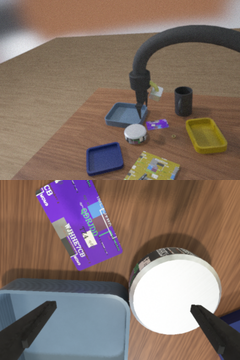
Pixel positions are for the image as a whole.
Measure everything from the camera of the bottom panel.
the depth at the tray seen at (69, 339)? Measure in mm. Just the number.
211
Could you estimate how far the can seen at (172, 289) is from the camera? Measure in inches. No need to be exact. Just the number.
6
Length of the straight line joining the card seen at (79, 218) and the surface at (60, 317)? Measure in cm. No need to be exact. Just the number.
12
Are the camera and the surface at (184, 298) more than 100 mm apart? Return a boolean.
True
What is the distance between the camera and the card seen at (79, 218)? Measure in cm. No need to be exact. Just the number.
16
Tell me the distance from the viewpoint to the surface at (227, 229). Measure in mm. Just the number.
160
